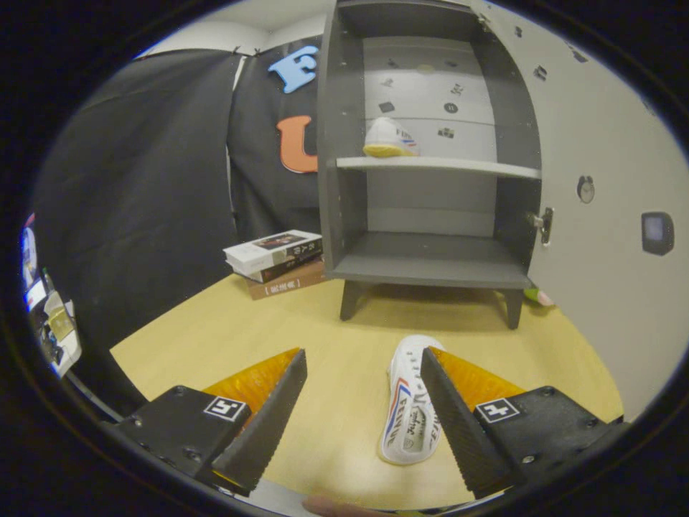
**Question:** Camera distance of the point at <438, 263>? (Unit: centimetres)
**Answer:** 39.0

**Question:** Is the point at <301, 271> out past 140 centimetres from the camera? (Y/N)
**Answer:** N

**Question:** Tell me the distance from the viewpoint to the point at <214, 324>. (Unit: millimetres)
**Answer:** 442

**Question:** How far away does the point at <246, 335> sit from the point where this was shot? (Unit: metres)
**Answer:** 0.409

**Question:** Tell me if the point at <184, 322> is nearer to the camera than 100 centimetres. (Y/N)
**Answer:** Y

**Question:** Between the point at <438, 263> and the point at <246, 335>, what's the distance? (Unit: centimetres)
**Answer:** 40.2

